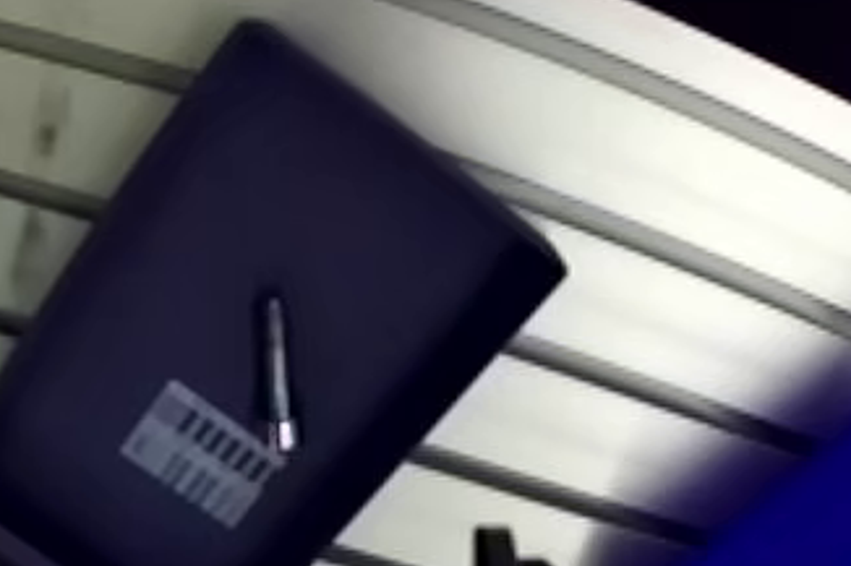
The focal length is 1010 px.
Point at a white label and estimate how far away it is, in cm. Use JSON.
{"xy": [191, 449], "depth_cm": 35.1}
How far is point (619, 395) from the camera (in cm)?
35.2
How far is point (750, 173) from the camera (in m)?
0.318
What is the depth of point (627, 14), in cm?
29.7
